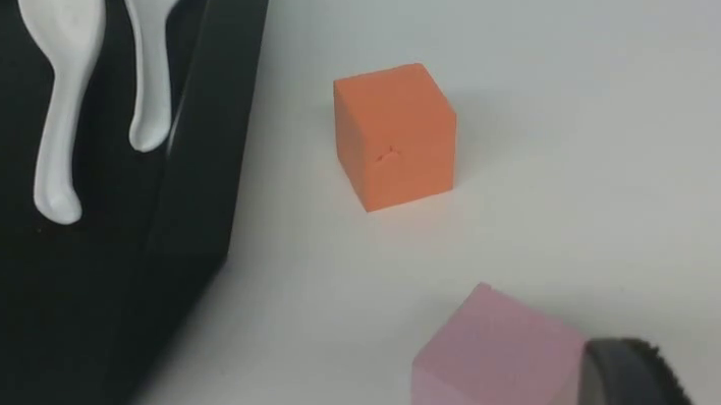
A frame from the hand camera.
Question: Depth estimate for point <659, 81>, please. (Unit: centimeters)
Answer: 37.0 cm

Question: Depth-wise, point <205, 334> or the pink cube at <491, 385>: which comes first?
Answer: the pink cube at <491, 385>

Question: Nearer to camera: point <353, 360>, or point <301, 41>?
Answer: point <353, 360>

Question: what is distance of point <357, 130> to the camera
(Unit: centimeters)
Answer: 29.8 cm

Question: what depth is point <57, 78> at
(Unit: centimeters)
Answer: 35.3 cm

Question: Compute the depth of point <609, 355> in camera coordinates. (Unit: centimeters)
Answer: 11.2 cm

Question: Not the pixel distance, the real one: how far is the pink cube at <491, 385> from point <609, 355>? (Unit: centimeters)
Answer: 11.6 cm

Question: Estimate how far point <205, 334> lies from point <301, 41> in the physical scene. (Unit: centimeters)
Answer: 16.4 cm

